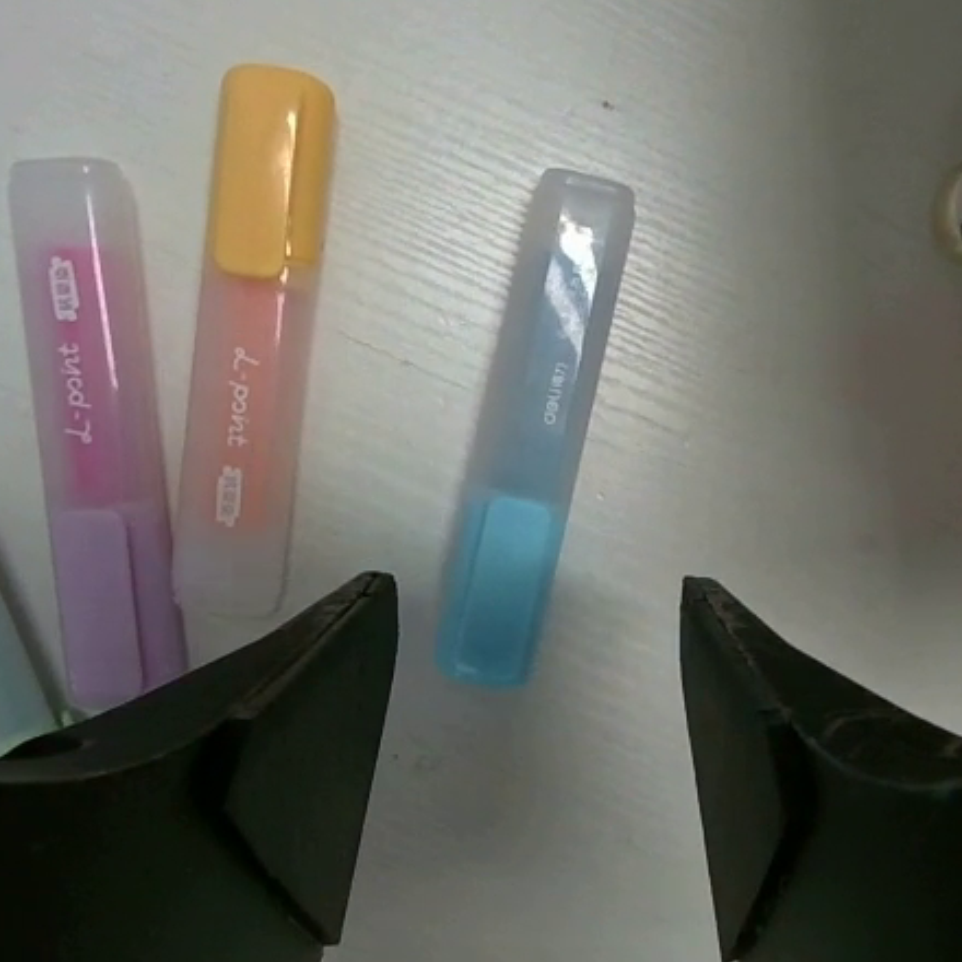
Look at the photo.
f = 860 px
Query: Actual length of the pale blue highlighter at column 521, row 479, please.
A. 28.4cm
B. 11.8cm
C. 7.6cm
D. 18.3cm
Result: B
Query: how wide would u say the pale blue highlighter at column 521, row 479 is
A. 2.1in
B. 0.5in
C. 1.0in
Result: C
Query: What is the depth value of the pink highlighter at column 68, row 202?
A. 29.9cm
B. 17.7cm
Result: B
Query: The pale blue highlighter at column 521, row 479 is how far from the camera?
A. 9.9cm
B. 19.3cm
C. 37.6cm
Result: B
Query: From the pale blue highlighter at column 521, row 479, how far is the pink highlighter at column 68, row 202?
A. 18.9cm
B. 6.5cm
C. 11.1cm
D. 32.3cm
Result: C
